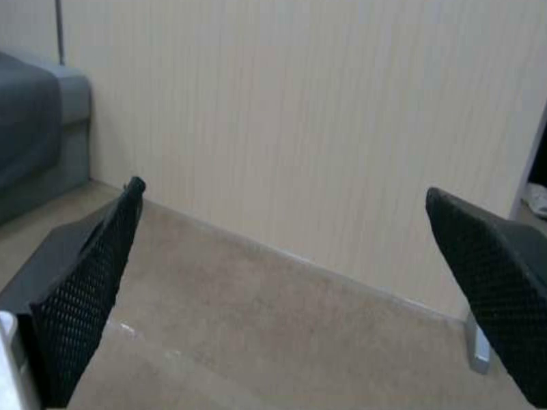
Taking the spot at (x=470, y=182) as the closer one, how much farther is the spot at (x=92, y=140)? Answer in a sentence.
Behind the spot at (x=470, y=182), at a greater camera distance, sits the spot at (x=92, y=140), by 30.7cm.
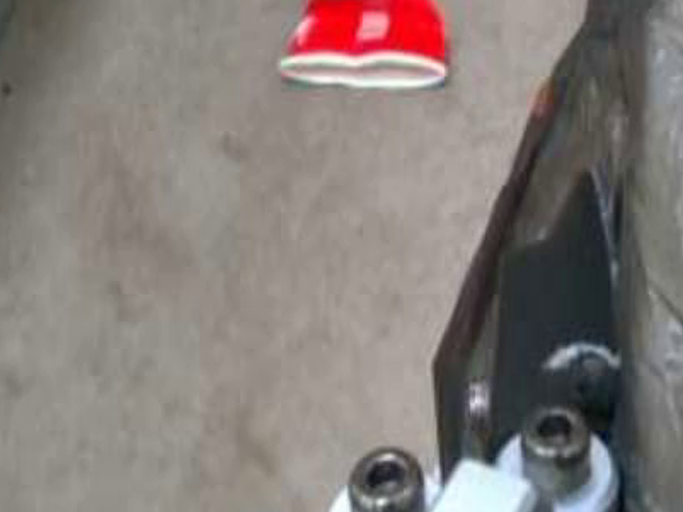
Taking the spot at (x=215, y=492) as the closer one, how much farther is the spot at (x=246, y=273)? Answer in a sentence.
Behind the spot at (x=215, y=492), at a greater camera distance, sits the spot at (x=246, y=273), by 11.3cm.
